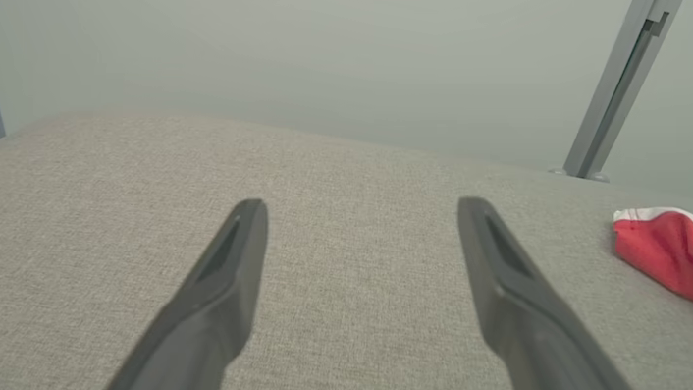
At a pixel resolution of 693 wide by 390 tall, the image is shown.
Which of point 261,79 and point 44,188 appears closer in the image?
point 44,188

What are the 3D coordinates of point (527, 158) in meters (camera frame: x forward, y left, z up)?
(0.730, -0.277, 0.054)

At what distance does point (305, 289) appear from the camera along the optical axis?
0.911 feet

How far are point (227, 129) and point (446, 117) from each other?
0.359 meters

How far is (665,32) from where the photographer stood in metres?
0.617

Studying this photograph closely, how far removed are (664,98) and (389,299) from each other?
616mm

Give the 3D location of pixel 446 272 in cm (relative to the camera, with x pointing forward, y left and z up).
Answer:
(30.3, -6.1, -4.8)

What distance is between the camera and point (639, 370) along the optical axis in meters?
0.255

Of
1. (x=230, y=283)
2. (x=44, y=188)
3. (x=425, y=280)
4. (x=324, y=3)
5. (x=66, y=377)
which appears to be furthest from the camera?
(x=324, y=3)

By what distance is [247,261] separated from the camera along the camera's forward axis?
0.091m

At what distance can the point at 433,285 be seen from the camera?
0.291 metres

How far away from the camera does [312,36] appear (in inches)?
25.61

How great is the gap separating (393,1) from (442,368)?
0.502 m

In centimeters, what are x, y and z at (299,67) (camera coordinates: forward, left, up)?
(67.7, 6.6, 17.9)

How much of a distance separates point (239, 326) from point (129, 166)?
0.328 m

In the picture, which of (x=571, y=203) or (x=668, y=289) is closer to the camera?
(x=668, y=289)

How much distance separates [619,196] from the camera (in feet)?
1.405

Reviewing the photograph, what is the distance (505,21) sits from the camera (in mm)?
618

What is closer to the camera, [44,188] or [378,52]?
[44,188]

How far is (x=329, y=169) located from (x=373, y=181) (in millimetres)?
38

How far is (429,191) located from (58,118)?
1.100 feet

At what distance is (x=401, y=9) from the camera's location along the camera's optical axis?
0.620 metres

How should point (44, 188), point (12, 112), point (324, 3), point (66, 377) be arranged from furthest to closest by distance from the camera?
point (12, 112), point (324, 3), point (44, 188), point (66, 377)
